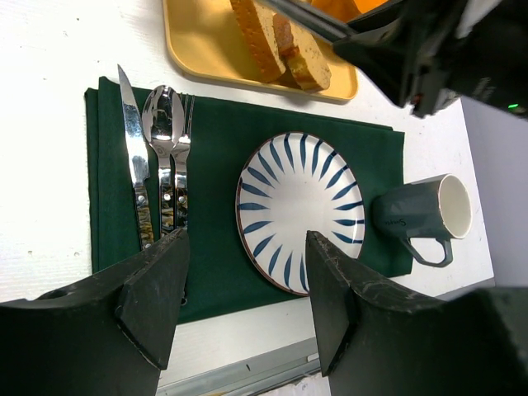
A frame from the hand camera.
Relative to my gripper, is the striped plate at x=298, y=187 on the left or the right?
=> Right.
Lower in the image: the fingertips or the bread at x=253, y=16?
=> The fingertips.
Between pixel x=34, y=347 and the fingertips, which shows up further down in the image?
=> Pixel x=34, y=347.
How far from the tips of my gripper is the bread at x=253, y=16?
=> 12.2 in.
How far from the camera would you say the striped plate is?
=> 16.2 in.
